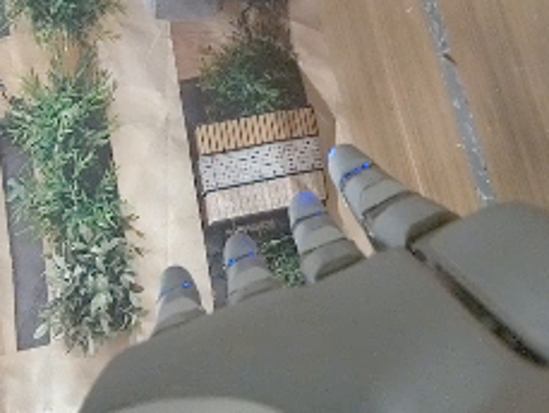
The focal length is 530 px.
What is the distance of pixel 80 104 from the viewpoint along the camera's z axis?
50.8 centimetres

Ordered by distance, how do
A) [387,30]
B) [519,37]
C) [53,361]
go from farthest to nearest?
[53,361]
[387,30]
[519,37]

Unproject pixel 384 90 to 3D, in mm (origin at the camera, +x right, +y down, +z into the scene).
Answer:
(80, -80, 391)

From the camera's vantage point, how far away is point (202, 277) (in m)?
0.51

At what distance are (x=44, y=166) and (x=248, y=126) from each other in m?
0.20

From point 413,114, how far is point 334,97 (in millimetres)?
187

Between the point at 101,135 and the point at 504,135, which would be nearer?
the point at 504,135

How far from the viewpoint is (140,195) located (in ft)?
1.68

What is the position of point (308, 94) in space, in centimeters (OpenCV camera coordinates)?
(3.2, -10.3, 52.5)

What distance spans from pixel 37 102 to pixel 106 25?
0.10 meters

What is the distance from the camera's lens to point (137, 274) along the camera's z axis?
513 millimetres

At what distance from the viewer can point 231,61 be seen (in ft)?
1.70

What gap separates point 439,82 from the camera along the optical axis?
0.29 metres

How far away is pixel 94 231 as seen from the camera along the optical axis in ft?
1.68

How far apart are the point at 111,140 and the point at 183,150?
0.233 feet

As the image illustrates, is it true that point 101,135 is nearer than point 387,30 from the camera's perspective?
No

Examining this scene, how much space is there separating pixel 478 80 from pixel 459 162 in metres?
0.06

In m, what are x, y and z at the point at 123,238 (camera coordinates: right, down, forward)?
(-0.148, 0.027, 0.513)

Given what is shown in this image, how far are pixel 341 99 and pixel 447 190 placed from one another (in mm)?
221

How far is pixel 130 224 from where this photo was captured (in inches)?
20.18

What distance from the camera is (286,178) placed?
1.708 ft

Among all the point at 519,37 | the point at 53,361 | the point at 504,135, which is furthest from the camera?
the point at 53,361
